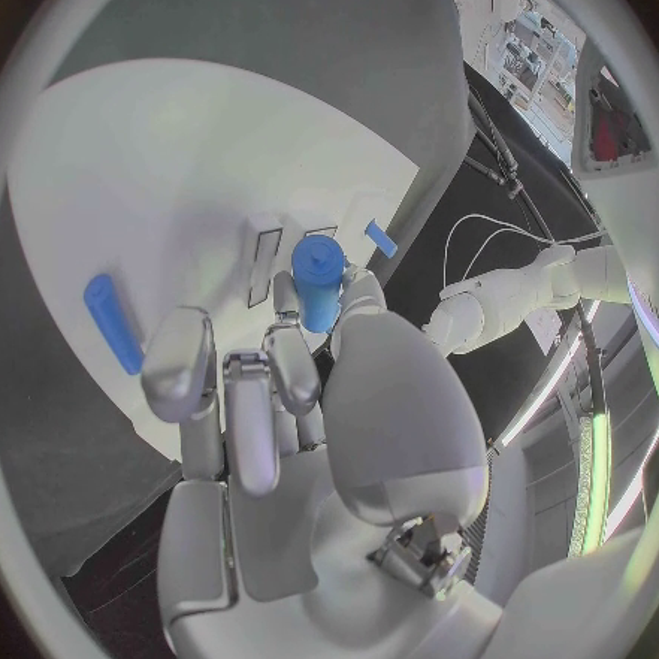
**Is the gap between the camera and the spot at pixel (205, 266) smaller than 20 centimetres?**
yes

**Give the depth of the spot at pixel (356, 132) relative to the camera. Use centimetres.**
12 centimetres

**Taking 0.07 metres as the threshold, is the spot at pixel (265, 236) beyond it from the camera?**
yes

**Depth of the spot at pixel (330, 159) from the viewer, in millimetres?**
120 millimetres

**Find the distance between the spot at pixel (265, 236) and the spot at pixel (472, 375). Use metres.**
1.12 metres

